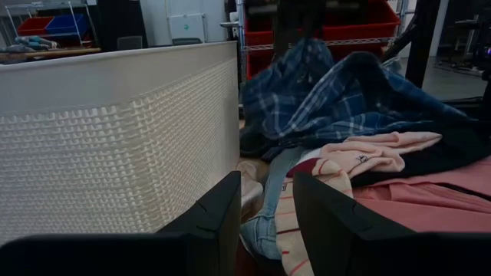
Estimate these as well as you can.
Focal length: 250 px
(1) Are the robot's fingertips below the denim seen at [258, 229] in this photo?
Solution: No.
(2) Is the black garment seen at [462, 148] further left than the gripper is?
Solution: no
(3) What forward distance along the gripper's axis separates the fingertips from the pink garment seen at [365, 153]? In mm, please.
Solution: Around 110 mm to go.
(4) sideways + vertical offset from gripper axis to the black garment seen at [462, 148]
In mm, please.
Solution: It's 182 mm right and 26 mm down.
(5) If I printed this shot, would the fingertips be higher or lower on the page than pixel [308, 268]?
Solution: In the shot, the fingertips appear higher than pixel [308, 268].
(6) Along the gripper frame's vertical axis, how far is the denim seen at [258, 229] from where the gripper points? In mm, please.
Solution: Move 113 mm down.
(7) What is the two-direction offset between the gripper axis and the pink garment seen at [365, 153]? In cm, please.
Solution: It's 10 cm right and 3 cm down.
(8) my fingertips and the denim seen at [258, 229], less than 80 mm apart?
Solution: no
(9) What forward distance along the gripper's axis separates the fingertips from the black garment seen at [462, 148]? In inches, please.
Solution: Looks like 4 in.
